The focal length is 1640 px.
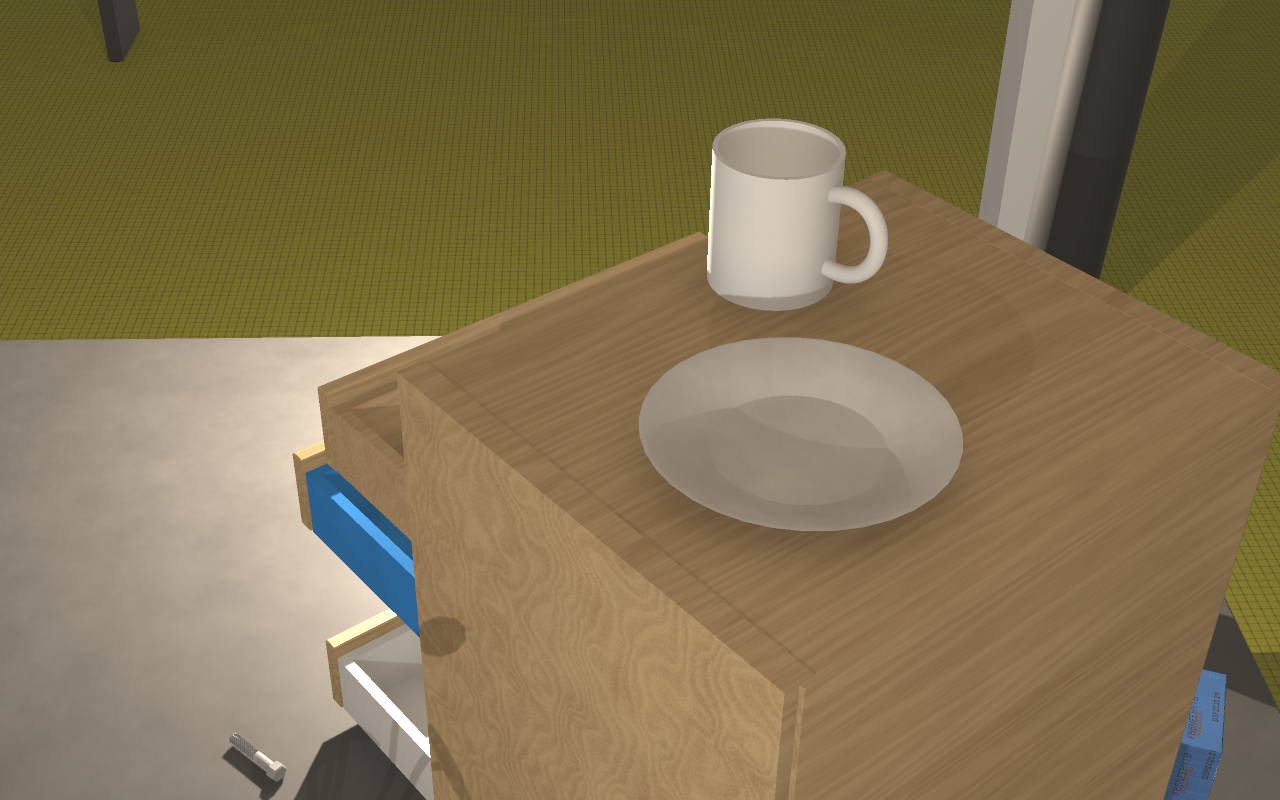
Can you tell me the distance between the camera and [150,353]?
5.504 feet

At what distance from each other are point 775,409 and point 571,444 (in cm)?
10.9

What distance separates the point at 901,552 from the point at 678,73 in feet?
10.589

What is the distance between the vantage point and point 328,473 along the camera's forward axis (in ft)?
3.742

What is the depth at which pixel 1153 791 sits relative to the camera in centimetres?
106.4

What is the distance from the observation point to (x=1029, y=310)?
94.8cm

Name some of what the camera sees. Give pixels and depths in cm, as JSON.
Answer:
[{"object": "mug", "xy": [783, 216], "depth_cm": 90.8}, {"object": "plate", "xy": [800, 434], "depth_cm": 84.2}]

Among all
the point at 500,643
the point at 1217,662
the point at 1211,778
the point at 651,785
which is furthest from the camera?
the point at 1217,662

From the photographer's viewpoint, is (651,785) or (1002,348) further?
(1002,348)

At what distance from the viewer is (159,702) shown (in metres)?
1.286

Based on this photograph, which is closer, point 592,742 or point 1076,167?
point 592,742

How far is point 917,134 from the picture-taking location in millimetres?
3647

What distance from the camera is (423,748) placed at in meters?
1.157

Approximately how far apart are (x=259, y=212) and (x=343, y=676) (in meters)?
2.237

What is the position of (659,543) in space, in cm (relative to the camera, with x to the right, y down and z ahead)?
(0.9, 6.8, 77.7)

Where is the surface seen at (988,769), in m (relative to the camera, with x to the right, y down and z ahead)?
(0.185, 0.196, 0.871)

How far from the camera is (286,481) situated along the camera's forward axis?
1.512 meters

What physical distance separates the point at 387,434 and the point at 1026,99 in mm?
1820
